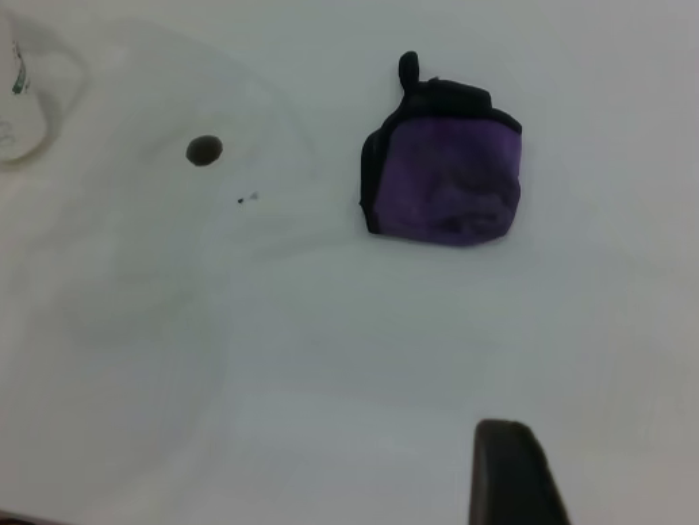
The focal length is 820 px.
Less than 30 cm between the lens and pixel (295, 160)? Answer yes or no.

No.

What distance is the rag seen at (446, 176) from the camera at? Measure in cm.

About 57.0 cm.

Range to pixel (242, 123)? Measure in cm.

About 64.0 cm.

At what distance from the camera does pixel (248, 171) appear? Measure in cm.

About 61.4 cm.

